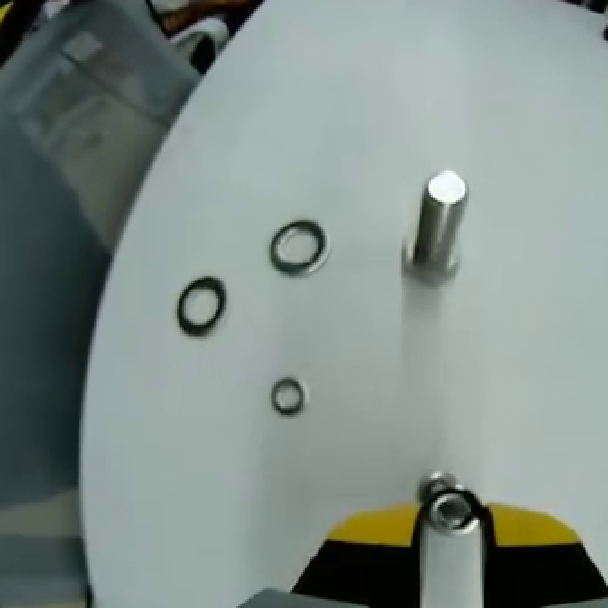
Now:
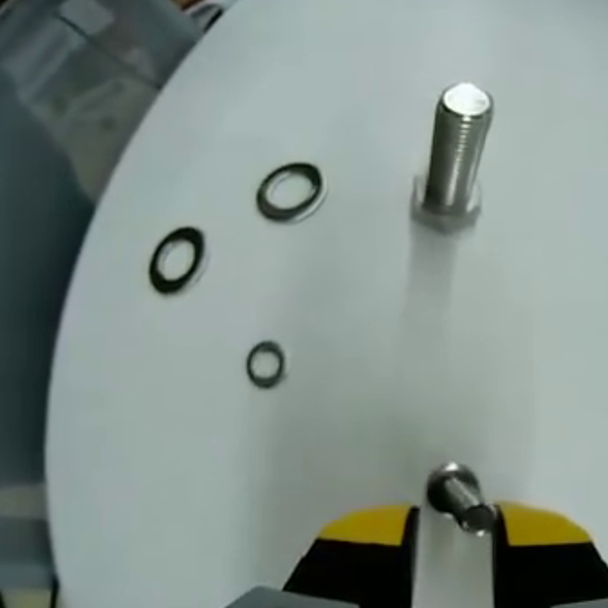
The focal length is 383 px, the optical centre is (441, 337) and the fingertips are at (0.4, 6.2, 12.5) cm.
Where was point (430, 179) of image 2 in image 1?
[418, 242]
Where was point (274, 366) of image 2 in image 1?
[296, 398]
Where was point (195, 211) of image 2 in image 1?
[213, 262]
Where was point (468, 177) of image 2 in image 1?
[449, 243]
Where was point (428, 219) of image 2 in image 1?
[417, 273]
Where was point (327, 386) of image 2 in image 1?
[338, 413]
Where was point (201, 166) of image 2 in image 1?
[214, 219]
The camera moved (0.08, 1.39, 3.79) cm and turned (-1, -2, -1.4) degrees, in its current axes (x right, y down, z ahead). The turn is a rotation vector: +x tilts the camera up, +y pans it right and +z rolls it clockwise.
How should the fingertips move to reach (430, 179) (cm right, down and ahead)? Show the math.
Match in image 1: (418, 242)
Lens distortion: too large to triangulate
Depth ≈ 14.8 cm
Right of the camera ≈ -0.5 cm
Down from the camera ≈ -6.5 cm
Offset = (right, down, depth) - fingertips = (-0.5, -6.5, 14.8) - (0.4, 6.2, 12.5) = (-0.9, -12.7, 2.3) cm
Between the fingers? no
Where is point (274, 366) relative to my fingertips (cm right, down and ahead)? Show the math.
Match in image 1: (296, 398)
Lens distortion: small
With the camera's turn undone = (296, 398) rotated by (1, 2, 1.4) degrees = (310, 387)
Parallax in x = 310 - 274 = 36 px
Pixels from centre = 310 - 441 = -131 px
Depth = (focal length * move right - pixels from centre * move ahead) / parallax = (383 * 0.08 - (-131) * 3.79) / 36 = (30.64 - (-496.49)) / 36 = 527.13 / 36 = 14.6 cm
Right of the camera ≈ -6.8 cm
Down from the camera ≈ 1.2 cm
Offset = (right, down, depth) - fingertips = (-6.8, 1.2, 14.6) - (0.4, 6.2, 12.5) = (-7.2, -5.0, 2.1) cm
Between the fingers? no
